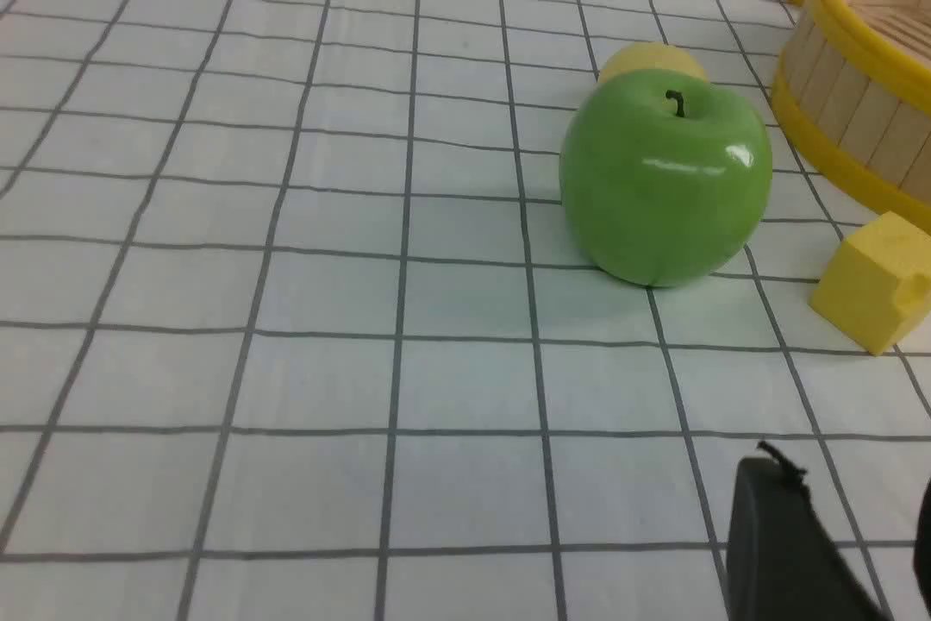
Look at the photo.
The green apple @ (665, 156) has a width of 3.0 in.
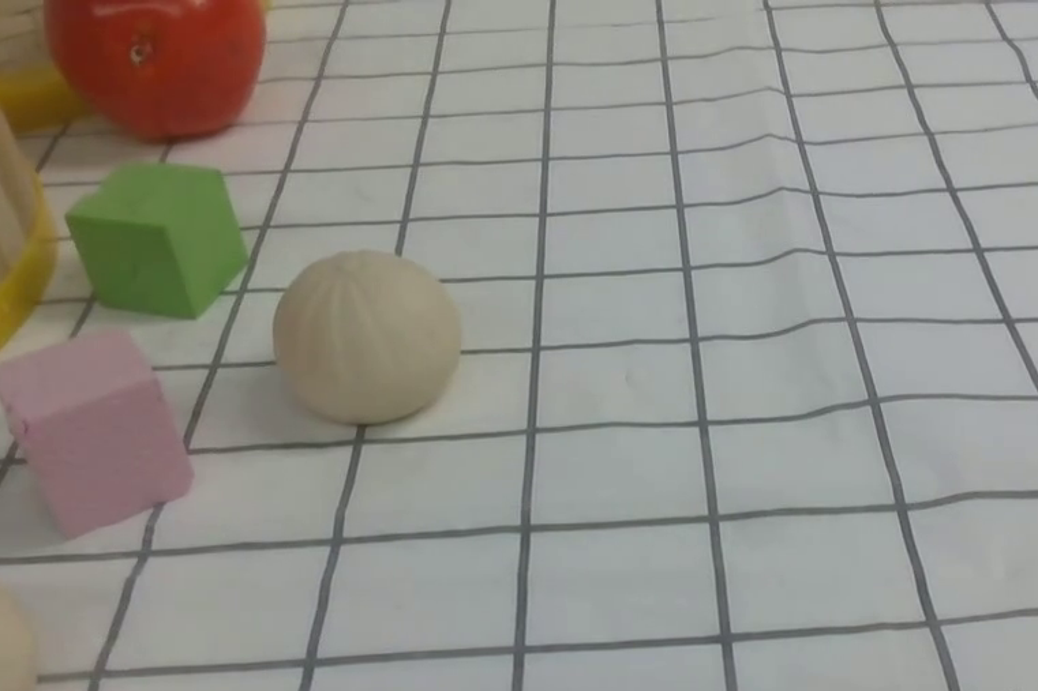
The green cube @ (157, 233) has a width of 1.9 in.
